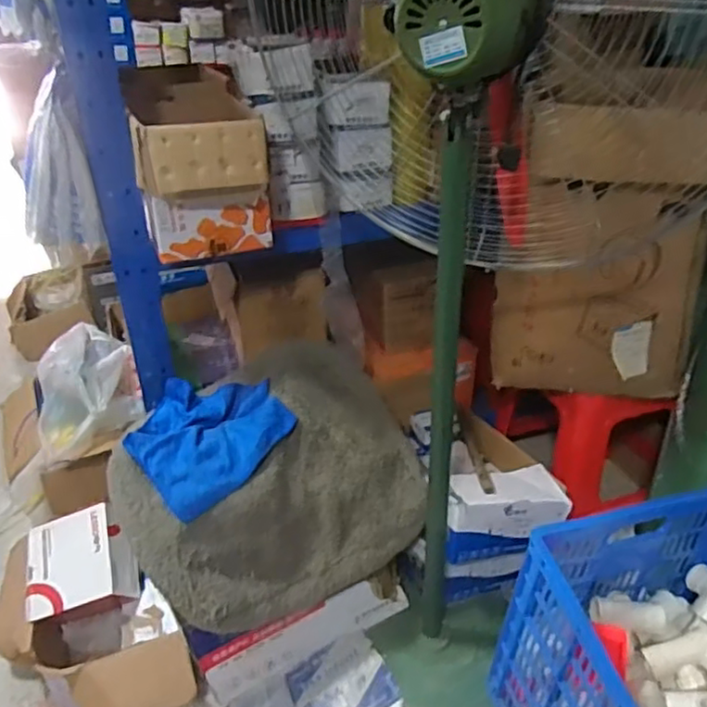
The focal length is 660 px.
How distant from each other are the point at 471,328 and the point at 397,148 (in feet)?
1.657

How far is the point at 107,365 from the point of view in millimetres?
1519

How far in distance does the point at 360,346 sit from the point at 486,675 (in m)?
0.695

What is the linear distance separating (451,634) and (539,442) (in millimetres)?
682

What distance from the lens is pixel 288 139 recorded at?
1.193 m

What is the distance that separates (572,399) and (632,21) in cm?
72.1

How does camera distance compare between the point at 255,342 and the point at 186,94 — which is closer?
the point at 186,94

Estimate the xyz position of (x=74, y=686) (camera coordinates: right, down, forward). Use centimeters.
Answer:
(-50.8, 60.6, 121.1)

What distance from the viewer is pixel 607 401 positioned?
1359mm

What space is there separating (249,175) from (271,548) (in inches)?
24.81

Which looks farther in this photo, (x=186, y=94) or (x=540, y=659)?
(x=186, y=94)

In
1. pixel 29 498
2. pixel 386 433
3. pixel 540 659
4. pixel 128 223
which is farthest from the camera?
pixel 29 498

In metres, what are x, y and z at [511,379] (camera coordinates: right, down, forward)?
(0.330, 0.054, 1.381)

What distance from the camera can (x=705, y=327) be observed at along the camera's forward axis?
4.566ft

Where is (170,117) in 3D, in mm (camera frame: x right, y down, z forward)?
(-355, -459, 1289)

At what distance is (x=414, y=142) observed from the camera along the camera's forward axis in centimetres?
128.8

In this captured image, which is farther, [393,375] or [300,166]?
[393,375]

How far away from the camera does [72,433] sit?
55.12 inches

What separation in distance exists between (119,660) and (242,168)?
901 mm

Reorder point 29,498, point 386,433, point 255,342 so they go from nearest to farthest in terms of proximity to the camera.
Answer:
1. point 386,433
2. point 255,342
3. point 29,498

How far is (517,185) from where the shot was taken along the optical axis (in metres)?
0.981

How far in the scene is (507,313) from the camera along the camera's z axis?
132.4cm

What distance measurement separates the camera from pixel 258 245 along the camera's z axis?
3.831ft
